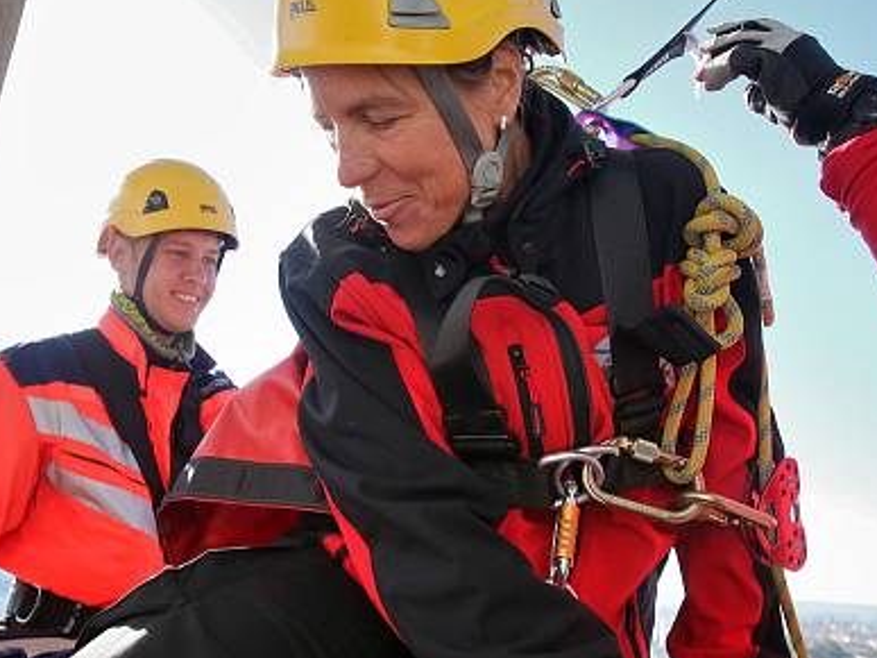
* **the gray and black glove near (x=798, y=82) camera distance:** 1140 millimetres
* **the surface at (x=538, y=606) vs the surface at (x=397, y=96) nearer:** The surface at (x=538, y=606)
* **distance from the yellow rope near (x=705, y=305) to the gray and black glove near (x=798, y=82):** 296 millimetres
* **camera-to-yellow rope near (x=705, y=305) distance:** 1027 millimetres
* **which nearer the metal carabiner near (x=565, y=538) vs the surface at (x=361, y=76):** The metal carabiner near (x=565, y=538)
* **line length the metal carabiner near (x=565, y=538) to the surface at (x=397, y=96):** 473 millimetres
